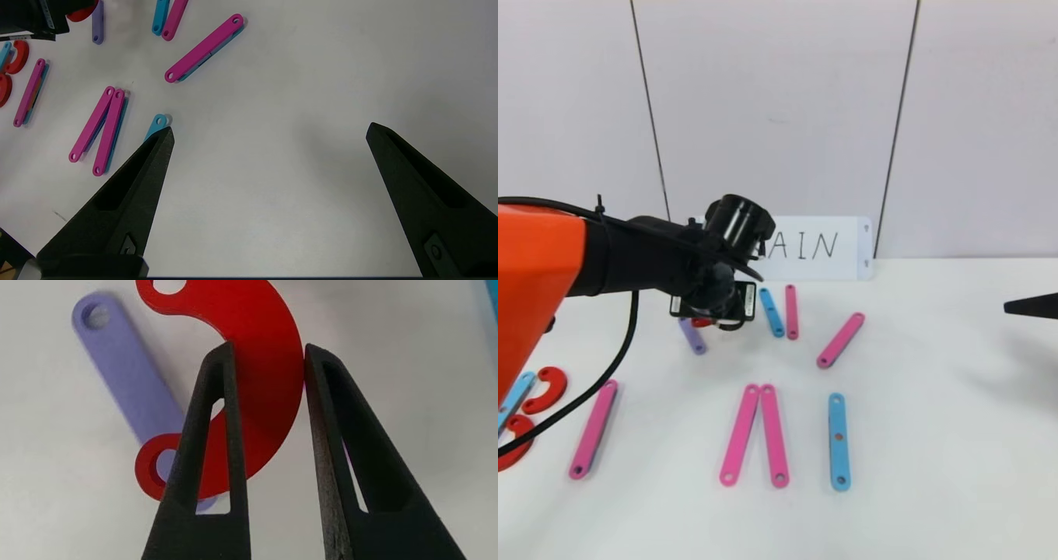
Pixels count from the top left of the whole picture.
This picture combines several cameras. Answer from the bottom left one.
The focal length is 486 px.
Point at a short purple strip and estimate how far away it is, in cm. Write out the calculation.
Location: (129, 369)
Opposite edges: (103, 380), (149, 355)
Apparent span = √((149 − 103)² + (380 − 355)²) = 52 px
Physical span ≈ 2.0 cm
Distance = focal length × physical span ÷ apparent span = 486 × 2.0 ÷ 52 = 18.7 cm
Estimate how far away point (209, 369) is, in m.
0.12
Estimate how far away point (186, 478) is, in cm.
8.8
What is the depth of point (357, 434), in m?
0.10
